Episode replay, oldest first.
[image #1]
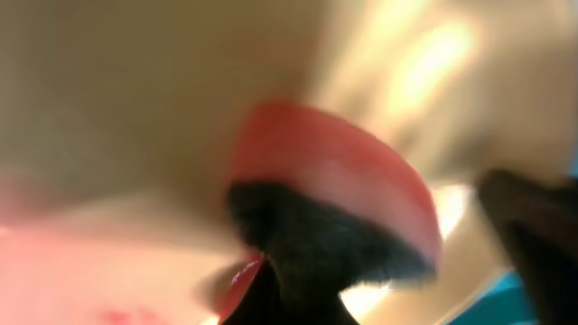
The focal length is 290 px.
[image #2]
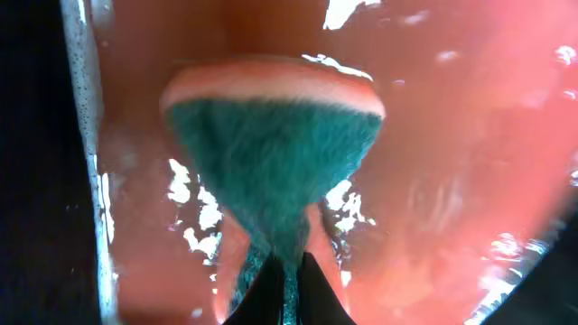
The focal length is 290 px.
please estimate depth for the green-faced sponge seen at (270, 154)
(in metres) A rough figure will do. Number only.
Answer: 0.09
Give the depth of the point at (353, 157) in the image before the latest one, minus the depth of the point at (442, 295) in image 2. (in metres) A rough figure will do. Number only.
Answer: -0.05
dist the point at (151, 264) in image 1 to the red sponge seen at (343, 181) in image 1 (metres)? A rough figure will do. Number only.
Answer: 0.07
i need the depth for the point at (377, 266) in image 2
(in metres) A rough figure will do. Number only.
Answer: 0.12
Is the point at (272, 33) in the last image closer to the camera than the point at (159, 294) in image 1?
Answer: Yes.
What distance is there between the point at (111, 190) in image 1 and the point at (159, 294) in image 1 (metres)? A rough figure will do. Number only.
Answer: 0.05
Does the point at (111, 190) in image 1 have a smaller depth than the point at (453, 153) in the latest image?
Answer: Yes.
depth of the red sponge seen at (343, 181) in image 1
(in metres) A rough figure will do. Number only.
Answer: 0.08
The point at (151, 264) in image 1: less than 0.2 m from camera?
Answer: Yes.
